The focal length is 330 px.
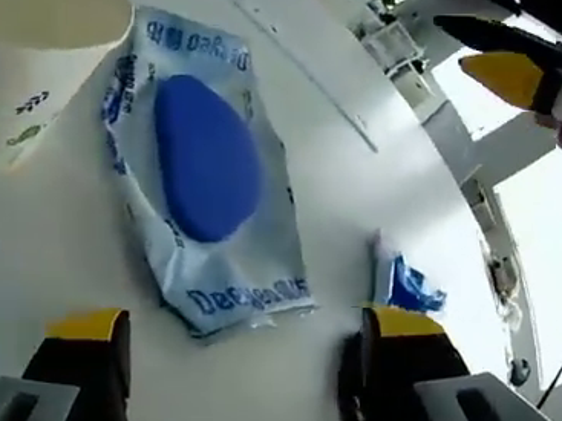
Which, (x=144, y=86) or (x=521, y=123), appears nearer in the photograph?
(x=144, y=86)

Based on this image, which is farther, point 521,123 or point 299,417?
point 521,123

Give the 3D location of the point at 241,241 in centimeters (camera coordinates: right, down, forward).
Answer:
(-2.3, 1.8, 18.8)

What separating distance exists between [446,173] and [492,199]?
5.767ft

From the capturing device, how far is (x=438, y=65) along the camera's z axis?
3770mm

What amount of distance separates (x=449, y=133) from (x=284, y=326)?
144.3 centimetres

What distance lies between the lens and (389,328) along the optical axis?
0.318ft

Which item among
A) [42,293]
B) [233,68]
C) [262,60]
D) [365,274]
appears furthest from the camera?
[262,60]

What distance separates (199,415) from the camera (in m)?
0.127

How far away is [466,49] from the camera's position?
3.502 m

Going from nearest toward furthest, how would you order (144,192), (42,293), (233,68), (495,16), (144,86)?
(42,293) < (144,192) < (144,86) < (233,68) < (495,16)

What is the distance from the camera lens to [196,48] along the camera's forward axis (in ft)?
0.678

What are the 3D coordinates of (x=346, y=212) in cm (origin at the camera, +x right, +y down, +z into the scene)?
(6.5, 0.2, 31.6)

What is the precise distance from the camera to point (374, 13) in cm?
277.1

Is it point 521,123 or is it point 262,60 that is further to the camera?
point 521,123

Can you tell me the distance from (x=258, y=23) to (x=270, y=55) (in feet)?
0.205

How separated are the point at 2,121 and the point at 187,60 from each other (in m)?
0.160

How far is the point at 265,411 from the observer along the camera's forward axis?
155mm

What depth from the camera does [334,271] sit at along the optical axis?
0.258m

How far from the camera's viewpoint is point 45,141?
11.8 cm

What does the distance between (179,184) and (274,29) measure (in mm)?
320

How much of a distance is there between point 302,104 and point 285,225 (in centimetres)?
17.9

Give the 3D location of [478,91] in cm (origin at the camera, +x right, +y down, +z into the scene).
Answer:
(233.9, -127.9, 306.4)
